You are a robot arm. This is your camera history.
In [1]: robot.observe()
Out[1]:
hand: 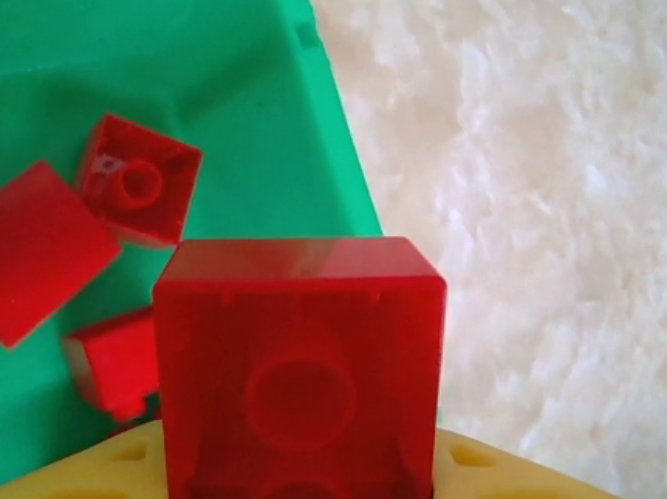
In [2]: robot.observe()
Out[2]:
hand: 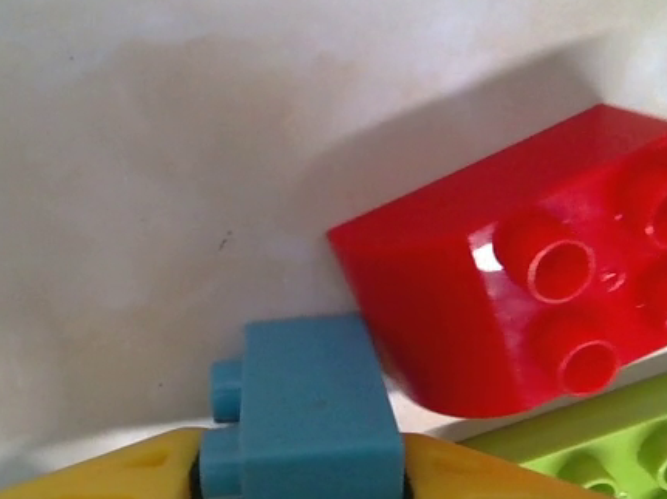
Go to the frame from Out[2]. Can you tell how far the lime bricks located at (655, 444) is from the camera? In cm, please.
11.0cm
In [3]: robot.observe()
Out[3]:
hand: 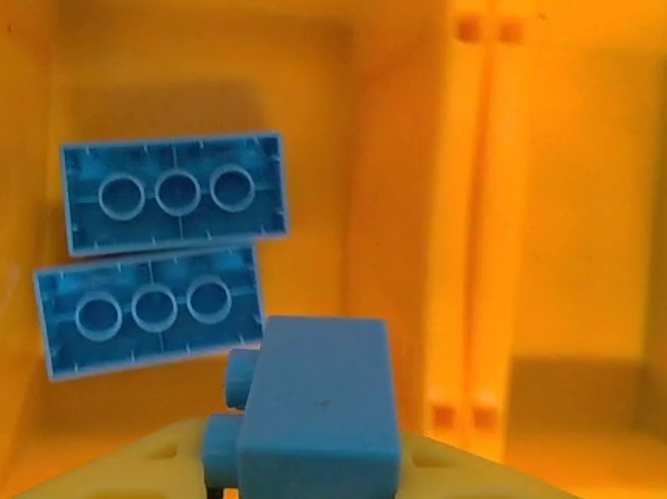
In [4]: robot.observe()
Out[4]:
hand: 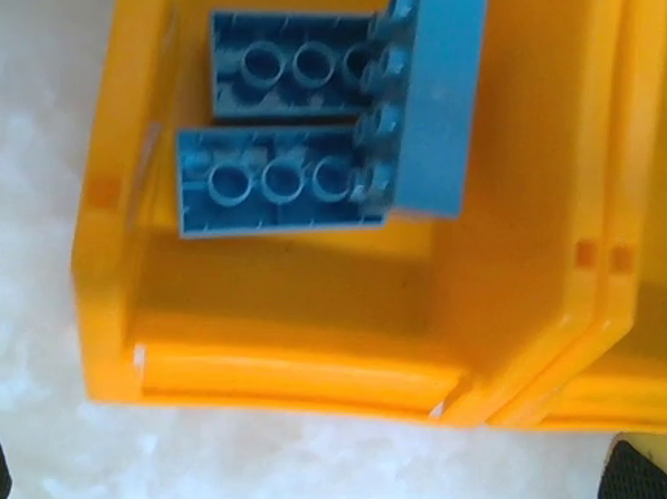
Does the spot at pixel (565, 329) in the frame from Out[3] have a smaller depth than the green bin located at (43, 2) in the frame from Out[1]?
no
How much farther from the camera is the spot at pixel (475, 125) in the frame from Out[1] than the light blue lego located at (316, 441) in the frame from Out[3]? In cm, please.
22.8cm
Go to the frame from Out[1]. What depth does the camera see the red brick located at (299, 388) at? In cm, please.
6.5cm
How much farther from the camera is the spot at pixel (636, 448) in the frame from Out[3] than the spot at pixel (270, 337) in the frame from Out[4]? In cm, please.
4.9cm
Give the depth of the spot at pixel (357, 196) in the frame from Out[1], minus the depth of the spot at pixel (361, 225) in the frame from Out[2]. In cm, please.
6.3cm
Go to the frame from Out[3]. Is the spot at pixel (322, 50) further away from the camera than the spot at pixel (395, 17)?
yes
